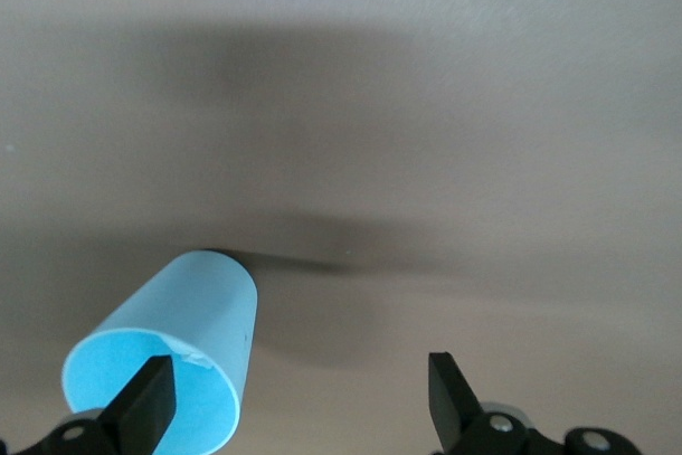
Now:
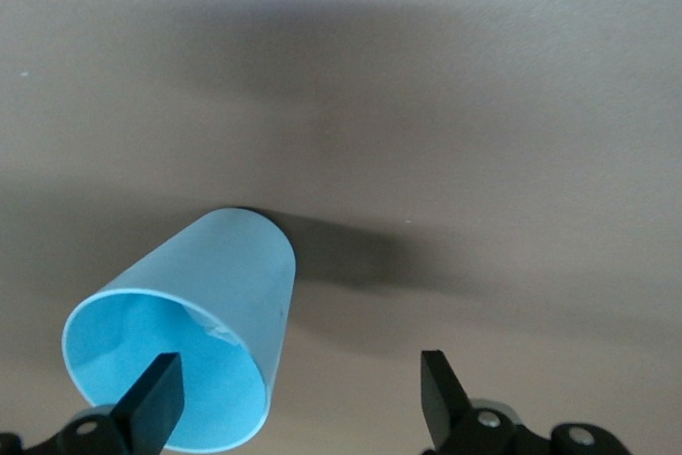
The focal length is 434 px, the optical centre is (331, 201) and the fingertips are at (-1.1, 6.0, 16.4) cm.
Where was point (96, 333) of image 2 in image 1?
[90, 371]
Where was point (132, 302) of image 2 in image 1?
[119, 340]
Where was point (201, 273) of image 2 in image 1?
[179, 310]
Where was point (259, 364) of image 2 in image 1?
[230, 381]
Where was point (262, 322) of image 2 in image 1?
[230, 347]
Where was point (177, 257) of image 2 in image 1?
[157, 299]
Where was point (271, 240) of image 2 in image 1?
[234, 276]
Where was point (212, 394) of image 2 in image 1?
[189, 412]
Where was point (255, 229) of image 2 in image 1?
[221, 267]
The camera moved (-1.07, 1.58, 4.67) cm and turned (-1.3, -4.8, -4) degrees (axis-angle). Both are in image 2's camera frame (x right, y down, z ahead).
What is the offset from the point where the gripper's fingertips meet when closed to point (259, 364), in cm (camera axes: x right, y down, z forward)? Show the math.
In image 1: (230, 381)
Lens distortion: small
Without the rotation = (230, 381) rotated by (1.3, 4.8, 4) degrees = (257, 361)
Parallax in y = 361 - 364 = -3 px, too small to triangulate
Depth ≈ 14.5 cm
Right of the camera = (x - centre x) × depth / focal length = (259 - 331) × 14.5 / 434 = -2.4 cm
Down from the camera = (y - centre y) × depth / focal length = (364 - 201) × 14.5 / 434 = 5.4 cm
From the fingertips = (right, down, depth) - fingertips = (-2.4, 5.4, 14.5) - (-1.1, 6.0, 16.4) = (-1.3, -0.6, -1.9) cm
Between the fingers? yes
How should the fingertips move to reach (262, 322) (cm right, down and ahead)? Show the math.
In image 1: (230, 347)
Lens distortion: small
Without the rotation = (230, 347) rotated by (1.3, 4.8, 4) degrees = (259, 328)
Parallax in y = 328 - 322 = 6 px, too small to triangulate
Depth ≈ 15.6 cm
Right of the camera = (x - centre x) × depth / focal length = (262 - 331) × 15.6 / 434 = -2.5 cm
Down from the camera = (y - centre y) × depth / focal length = (322 - 201) × 15.6 / 434 = 4.3 cm
From the fingertips = (right, down, depth) - fingertips = (-2.5, 4.3, 15.6) - (-1.1, 6.0, 16.4) = (-1.4, -1.7, -0.8) cm
Between the fingers? maybe
